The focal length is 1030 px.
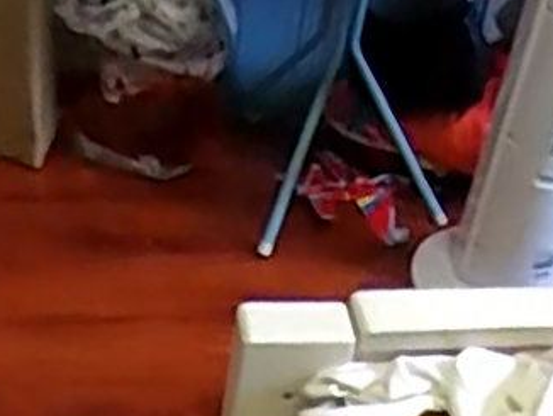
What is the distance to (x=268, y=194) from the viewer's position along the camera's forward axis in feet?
5.432

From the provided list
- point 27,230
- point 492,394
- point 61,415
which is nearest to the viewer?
point 492,394

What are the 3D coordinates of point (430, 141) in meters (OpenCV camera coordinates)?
(0.243, -0.104, 1.683)

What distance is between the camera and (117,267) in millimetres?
1549

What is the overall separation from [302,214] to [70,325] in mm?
426

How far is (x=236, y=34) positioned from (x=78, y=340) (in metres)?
0.569

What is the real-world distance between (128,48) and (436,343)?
929mm

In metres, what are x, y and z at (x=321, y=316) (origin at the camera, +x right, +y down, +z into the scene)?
(0.039, 0.094, 0.895)

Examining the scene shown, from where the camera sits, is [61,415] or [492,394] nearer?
[492,394]

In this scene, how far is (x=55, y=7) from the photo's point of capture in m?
1.592

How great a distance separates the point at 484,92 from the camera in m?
1.612

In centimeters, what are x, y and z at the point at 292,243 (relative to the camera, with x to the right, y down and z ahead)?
(2.5, 5.7, 163.6)

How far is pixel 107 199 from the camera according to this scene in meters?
1.654

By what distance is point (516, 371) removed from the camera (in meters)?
0.865

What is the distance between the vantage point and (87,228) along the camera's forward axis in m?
1.600

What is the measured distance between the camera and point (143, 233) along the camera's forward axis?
1.610 metres

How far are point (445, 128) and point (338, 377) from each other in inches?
34.23

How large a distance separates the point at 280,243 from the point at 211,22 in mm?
362

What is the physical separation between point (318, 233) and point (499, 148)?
13.65 inches

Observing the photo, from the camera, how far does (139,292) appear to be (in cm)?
150.8

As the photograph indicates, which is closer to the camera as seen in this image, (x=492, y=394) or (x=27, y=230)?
(x=492, y=394)

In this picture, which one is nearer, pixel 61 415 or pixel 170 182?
pixel 61 415

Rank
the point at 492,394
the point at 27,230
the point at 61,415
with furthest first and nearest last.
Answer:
the point at 27,230 → the point at 61,415 → the point at 492,394
